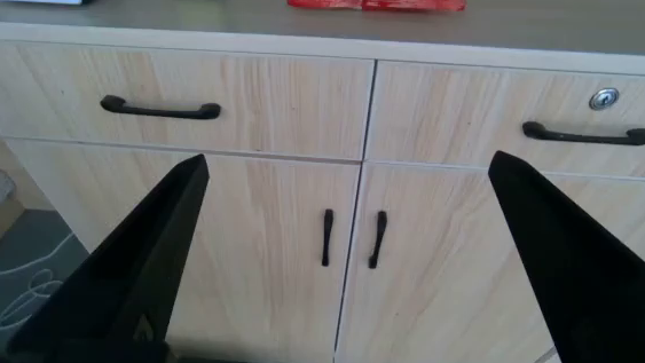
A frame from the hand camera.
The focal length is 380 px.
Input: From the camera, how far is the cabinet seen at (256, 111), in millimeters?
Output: 374 millimeters
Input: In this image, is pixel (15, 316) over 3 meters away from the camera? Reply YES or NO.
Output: NO
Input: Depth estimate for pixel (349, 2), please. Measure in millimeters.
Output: 374 millimeters
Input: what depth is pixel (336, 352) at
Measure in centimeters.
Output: 77 centimeters
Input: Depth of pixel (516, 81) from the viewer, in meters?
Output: 0.35 meters
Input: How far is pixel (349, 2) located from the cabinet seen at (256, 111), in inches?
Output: 6 inches
